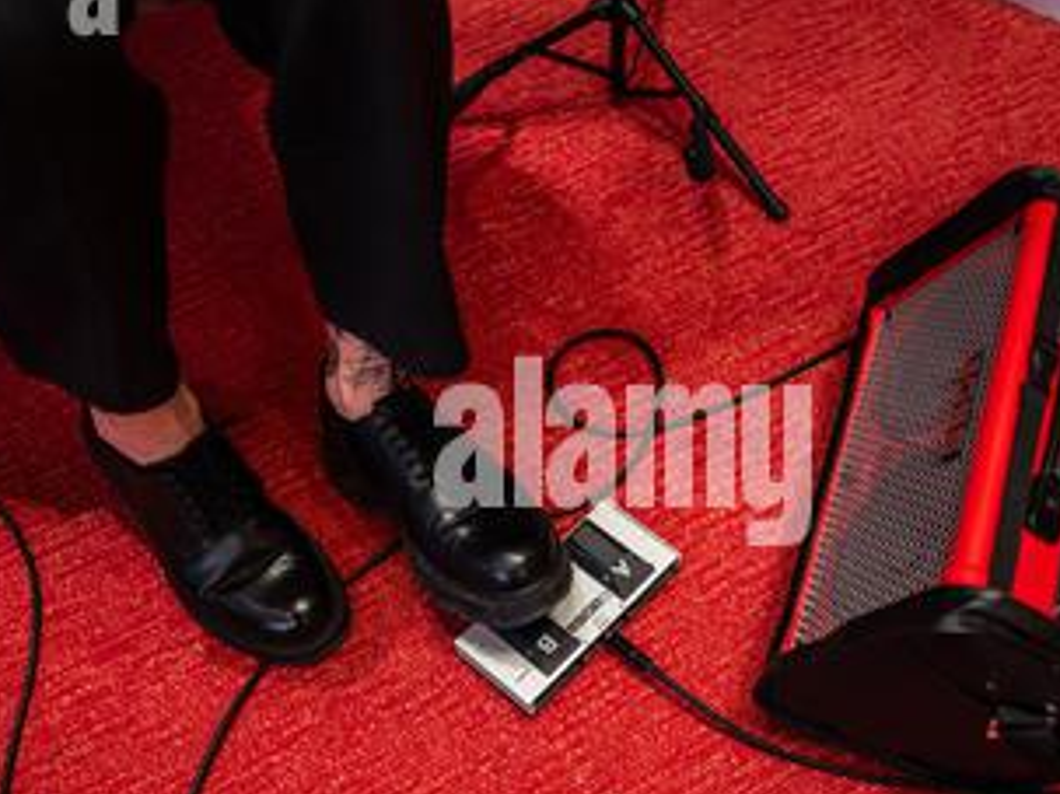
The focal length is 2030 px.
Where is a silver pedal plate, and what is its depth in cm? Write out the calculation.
Position in the image: (578, 613)
Opposite edges: (498, 687), (652, 533)
Size in pixels = sqrt((652 - 498)^2 + (687 - 533)^2) = 218 px
True size ≈ 17.7 cm
Distance = focal length * true size / size in pixels = 2030 * 17.7 / 218 = 164.8 cm
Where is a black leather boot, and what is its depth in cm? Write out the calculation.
Position in the image: (232, 550)
Opposite edges: (85, 421), (334, 648)
Size in pixels = sqrt((334 - 85)^2 + (648 - 421)^2) = 337 px
True size ≈ 26.5 cm
Distance = focal length * true size / size in pixels = 2030 * 26.5 / 337 = 159.6 cm
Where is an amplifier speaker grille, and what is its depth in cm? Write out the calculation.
Position in the image: (907, 442)
Opposite edges: (820, 638), (1005, 229)
Size in pixels = sqrt((1005 - 820)^2 + (638 - 229)^2) = 449 px
True size ≈ 34.9 cm
Distance = focal length * true size / size in pixels = 2030 * 34.9 / 449 = 157.8 cm
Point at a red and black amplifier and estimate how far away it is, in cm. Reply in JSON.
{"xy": [1005, 498], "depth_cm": 143.8}
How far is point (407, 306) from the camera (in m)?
1.480
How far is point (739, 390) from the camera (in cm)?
179.8
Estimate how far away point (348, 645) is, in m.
1.655
